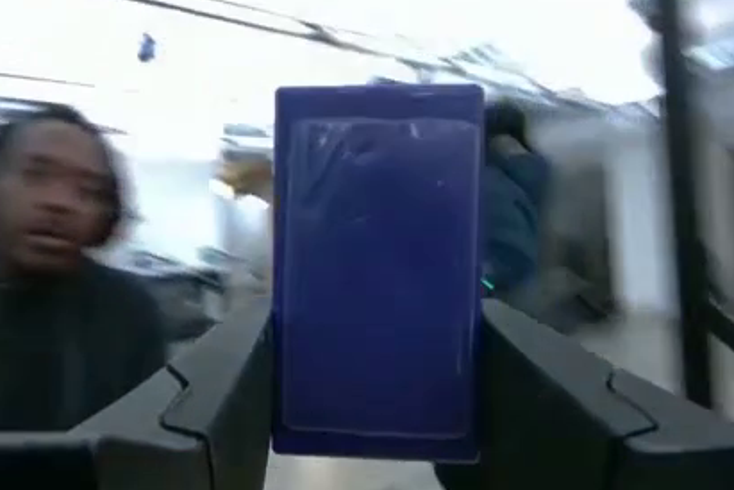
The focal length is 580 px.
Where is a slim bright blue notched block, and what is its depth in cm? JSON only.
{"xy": [377, 147], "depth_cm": 9.4}
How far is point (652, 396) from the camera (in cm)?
6.6
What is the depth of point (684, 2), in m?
0.588
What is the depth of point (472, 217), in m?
0.093
